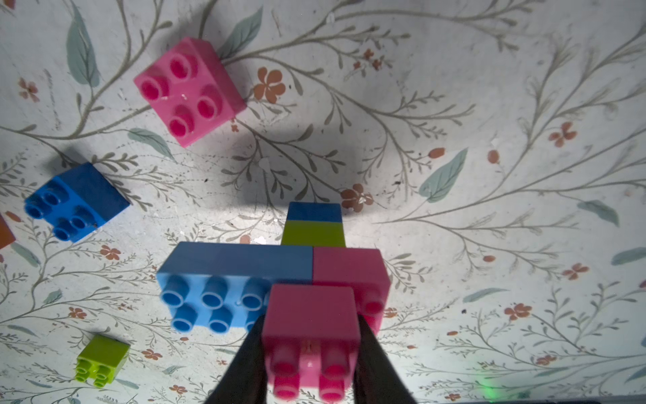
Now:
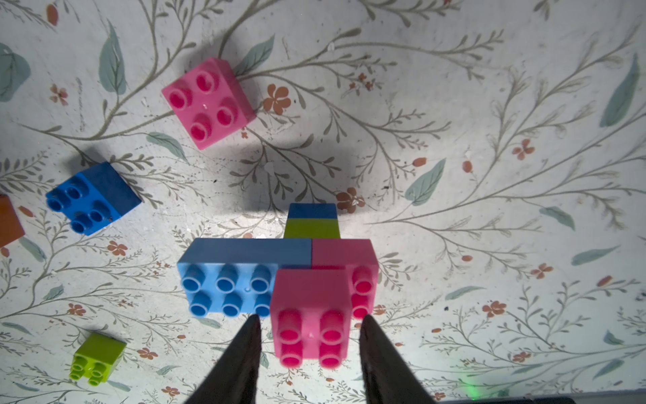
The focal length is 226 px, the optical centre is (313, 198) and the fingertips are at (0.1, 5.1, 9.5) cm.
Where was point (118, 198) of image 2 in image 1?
[104, 201]
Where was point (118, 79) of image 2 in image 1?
[90, 69]
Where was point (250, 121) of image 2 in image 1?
[239, 112]
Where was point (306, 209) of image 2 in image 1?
[307, 210]
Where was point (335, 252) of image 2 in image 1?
[340, 264]
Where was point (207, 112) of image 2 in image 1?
[187, 104]
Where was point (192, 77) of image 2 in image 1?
[166, 63]
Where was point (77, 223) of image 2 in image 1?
[59, 230]
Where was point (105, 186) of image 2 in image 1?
[88, 189]
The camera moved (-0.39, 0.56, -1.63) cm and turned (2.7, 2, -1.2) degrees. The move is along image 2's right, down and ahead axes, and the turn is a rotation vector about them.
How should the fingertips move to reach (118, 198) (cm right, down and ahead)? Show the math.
Same point in image 1: (104, 201)
Lens distortion: small
With the camera's turn undone = (104, 201) rotated by (-2.7, -2, 1.2) degrees = (88, 207)
Shift in x = 88 - 118 = -30 px
Pixels from centre = 88 - 313 = -225 px
Depth = (focal length × move right - pixels from centre × move ahead) / shift = (226 × (-0.39) - (-225) × (-1.63)) / (-30) = (-88.14 - 366.75) / (-30) = -454.89 / (-30) = 15.2 cm
Right of the camera = (x - centre x) × depth / focal length = (118 - 313) × 15.2 / 226 = -13.1 cm
Down from the camera = (y - centre y) × depth / focal length = (198 - 198) × 15.2 / 226 = 0.0 cm
Offset = (right, down, depth) - fingertips = (-13.1, 0.0, 15.2) - (0.1, 5.1, 9.5) = (-13.2, -5.1, 5.7) cm
Between the fingers? no
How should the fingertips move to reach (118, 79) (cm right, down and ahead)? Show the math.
Same point in image 1: (90, 69)
Lens distortion: small
With the camera's turn undone = (90, 69) rotated by (-2.7, -2, 1.2) degrees = (83, 74)
Shift in x = 83 - 118 = -35 px
Pixels from centre = 83 - 313 = -230 px
Depth = (focal length × move right - pixels from centre × move ahead) / shift = (226 × (-0.39) - (-230) × (-1.63)) / (-35) = (-88.14 - 374.9) / (-35) = -463.04 / (-35) = 13.2 cm
Right of the camera ≈ -11.4 cm
Down from the camera ≈ -6.5 cm
Offset = (right, down, depth) - fingertips = (-11.4, -6.5, 13.2) - (0.1, 5.1, 9.5) = (-11.5, -11.6, 3.7) cm
Between the fingers? no
